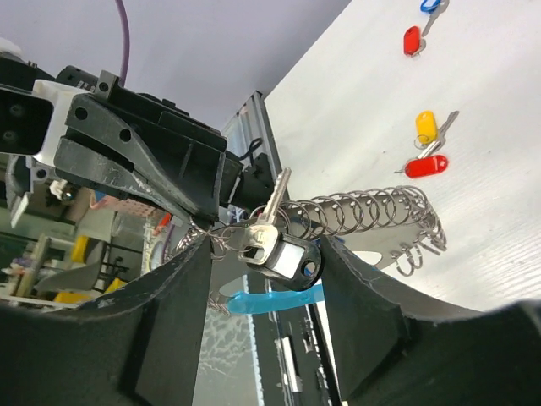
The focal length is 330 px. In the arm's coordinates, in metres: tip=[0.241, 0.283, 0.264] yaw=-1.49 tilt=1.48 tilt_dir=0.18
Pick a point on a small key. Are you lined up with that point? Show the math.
Small key: at (259, 241)
Where the gripper would land, going straight down: (480, 319)
Gap right in the image ~ -0.006 m
Gap up in the image ~ 0.002 m
Image right, in the arm's axes = (cos(yaw), sin(yaw)) = (cos(-1.49), sin(-1.49)) = (0.081, -0.997)
Image up, in the arm's axes = (-sin(yaw), cos(yaw)) = (0.997, 0.081)
Move = gap right * image right + gap up * image up = -0.006 * (0.081, -0.997) + 0.002 * (0.997, 0.081) = (0.002, 0.006) m
New position = tip + move = (0.241, 0.283) + (0.002, 0.006) = (0.243, 0.289) m
Distance to move = sqrt(0.002**2 + 0.006**2) = 0.006 m
Lined up (within 0.02 m)? 0.006 < 0.02, so yes
